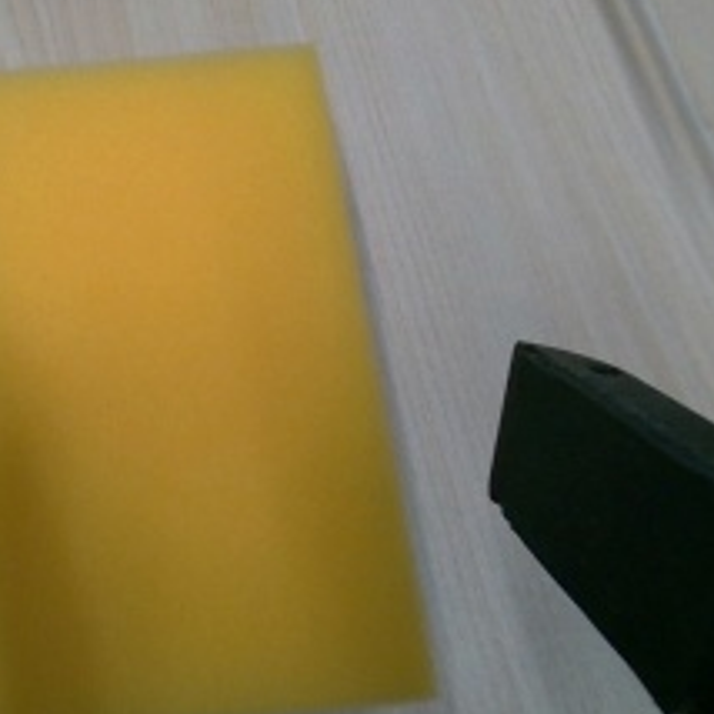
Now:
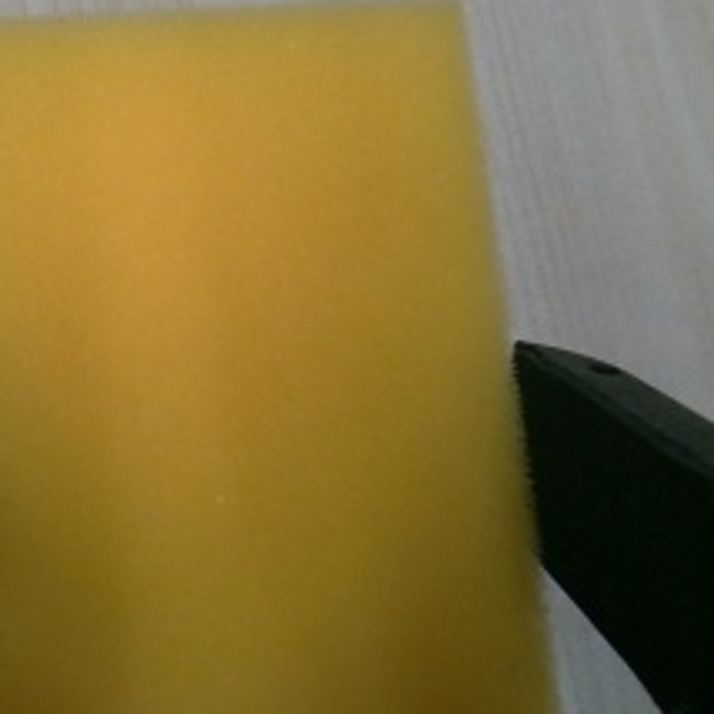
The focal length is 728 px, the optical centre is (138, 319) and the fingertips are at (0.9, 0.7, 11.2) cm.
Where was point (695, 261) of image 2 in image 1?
[532, 255]
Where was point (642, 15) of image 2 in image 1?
[473, 56]
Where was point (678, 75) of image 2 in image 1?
[503, 98]
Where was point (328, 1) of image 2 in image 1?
[225, 51]
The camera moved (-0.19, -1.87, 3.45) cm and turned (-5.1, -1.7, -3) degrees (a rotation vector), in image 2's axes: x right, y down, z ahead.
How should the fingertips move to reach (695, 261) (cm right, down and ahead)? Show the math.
Same point in image 1: (532, 255)
Lens distortion: small
Without the rotation = (532, 255) rotated by (5.1, 1.7, 3) degrees = (569, 209)
Parallax in x = 569 - 695 = -126 px
Pixels from centre = 569 - 138 = 431 px
Depth = (focal length * move right - pixels from centre * move ahead) / parallax = (728 * (-0.19) - 431 * 3.45) / (-126) = (-138.32 - 1486.95) / (-126) = -1625.27 / (-126) = 12.9 cm
Right of the camera = (x - centre x) * depth / focal length = (695 - 138) * 12.9 / 728 = 9.9 cm
Down from the camera = (y - centre y) * depth / focal length = (261 - 319) * 12.9 / 728 = -1.0 cm
From the fingertips = (right, down, depth) - fingertips = (9.9, -1.0, 12.9) - (0.9, 0.7, 11.2) = (9.0, -1.7, 1.7) cm
Between the fingers? no
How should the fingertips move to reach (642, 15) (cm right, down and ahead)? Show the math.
Same point in image 1: (473, 56)
Lens distortion: small
Without the rotation = (473, 56) rotated by (5.1, 1.7, 3) degrees = (528, -5)
Parallax in x = 528 - 642 = -114 px
Pixels from centre = 528 - 138 = 390 px
Depth = (focal length * move right - pixels from centre * move ahead) / parallax = (728 * (-0.19) - 390 * 3.45) / (-114) = (-138.32 - 1345.5) / (-114) = -1483.82 / (-114) = 13.0 cm
Right of the camera = (x - centre x) * depth / focal length = (642 - 138) * 13.0 / 728 = 9.0 cm
Down from the camera = (y - centre y) * depth / focal length = (15 - 319) * 13.0 / 728 = -5.4 cm
From the fingertips = (right, down, depth) - fingertips = (9.0, -5.4, 13.0) - (0.9, 0.7, 11.2) = (8.1, -6.1, 1.8) cm
Between the fingers? no
